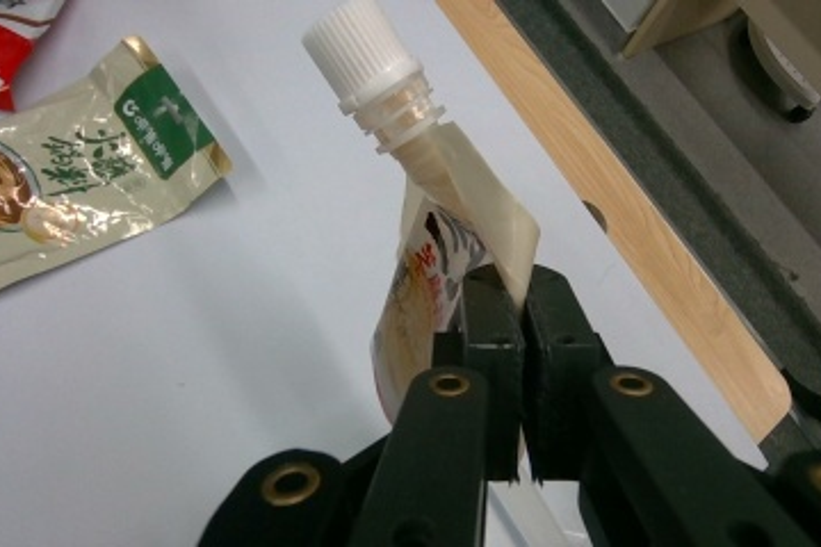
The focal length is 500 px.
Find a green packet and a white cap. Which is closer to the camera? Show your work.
Green packet: at (103, 158), depth ~ 34.4 cm
White cap: at (366, 62), depth ~ 9.4 cm
Compare the depths: 9.4 < 34.4
Closer to the camera: white cap
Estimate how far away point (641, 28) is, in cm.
142.4
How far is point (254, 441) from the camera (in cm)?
30.8
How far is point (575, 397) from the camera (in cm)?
7.8
